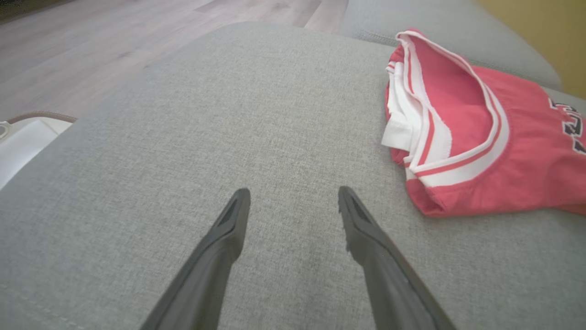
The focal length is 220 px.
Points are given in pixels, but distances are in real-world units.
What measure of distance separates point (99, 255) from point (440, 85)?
29.2 centimetres

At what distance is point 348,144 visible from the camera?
0.612ft

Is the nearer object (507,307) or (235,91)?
(507,307)

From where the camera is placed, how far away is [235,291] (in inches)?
4.87

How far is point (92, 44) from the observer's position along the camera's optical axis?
1.018 meters

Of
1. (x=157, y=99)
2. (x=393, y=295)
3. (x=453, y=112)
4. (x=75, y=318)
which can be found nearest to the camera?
(x=393, y=295)

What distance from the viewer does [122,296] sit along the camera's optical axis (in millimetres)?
118

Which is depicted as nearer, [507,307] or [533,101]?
[507,307]

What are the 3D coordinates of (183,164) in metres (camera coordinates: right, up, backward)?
(-0.080, 0.007, -0.164)

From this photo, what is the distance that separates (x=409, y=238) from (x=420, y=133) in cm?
7.6

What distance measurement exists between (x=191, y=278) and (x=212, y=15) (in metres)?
1.787

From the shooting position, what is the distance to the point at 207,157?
0.169 m

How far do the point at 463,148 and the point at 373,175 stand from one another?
6.4 centimetres

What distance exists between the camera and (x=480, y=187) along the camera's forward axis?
14.8 centimetres

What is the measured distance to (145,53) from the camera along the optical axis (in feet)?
3.295

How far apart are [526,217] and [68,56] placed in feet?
4.938

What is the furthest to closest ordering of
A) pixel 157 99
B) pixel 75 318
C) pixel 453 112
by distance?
1. pixel 157 99
2. pixel 453 112
3. pixel 75 318

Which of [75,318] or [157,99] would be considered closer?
[75,318]

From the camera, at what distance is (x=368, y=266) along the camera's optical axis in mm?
76

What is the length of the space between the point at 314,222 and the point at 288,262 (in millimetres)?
30

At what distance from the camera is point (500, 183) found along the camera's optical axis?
0.152 m

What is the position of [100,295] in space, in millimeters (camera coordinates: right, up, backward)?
(-106, -67, -118)

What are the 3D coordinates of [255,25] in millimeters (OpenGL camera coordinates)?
(-62, 249, -369)
